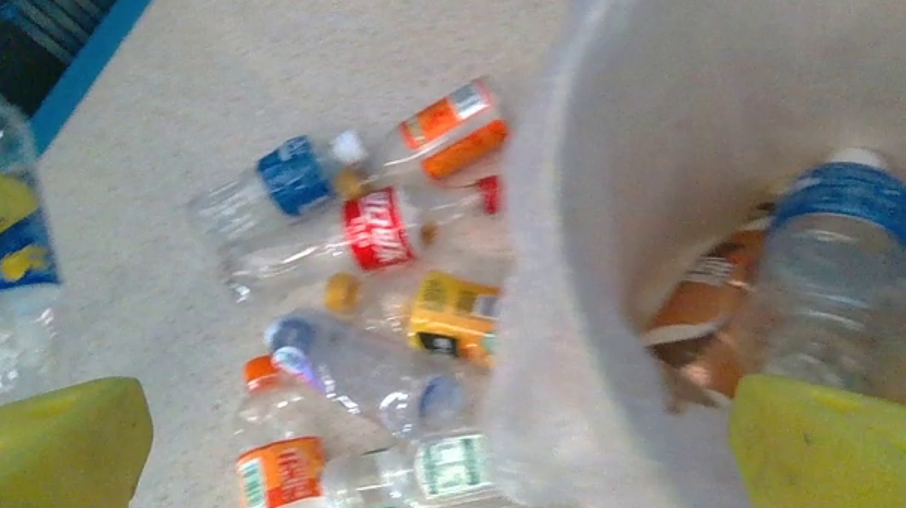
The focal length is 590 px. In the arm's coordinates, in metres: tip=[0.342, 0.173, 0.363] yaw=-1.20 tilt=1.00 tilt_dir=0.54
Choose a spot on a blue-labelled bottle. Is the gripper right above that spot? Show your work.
Blue-labelled bottle: at (839, 271)
Spot straight below the gripper: (506, 450)
Error right in the picture ~ 0.137 m
Error up in the picture ~ 0.080 m
Picture right, in the arm's axes = (cos(yaw), sin(yaw)) = (cos(-1.20), sin(-1.20)) = (0.362, -0.932)
Picture up, in the arm's axes = (-sin(yaw), cos(yaw)) = (0.932, 0.362)
Move = error right * picture right + error up * picture up = 0.137 * (0.362, -0.932) + 0.080 * (0.932, 0.362) = (0.124, -0.099) m
Goal = tip + move = (0.342, 0.173) + (0.124, -0.099) = (0.466, 0.074) m
Length of the move = sqrt(0.124**2 + (-0.099)**2) = 0.159 m
Lined up (within 0.02 m)? 0.159 >= 0.02, so no
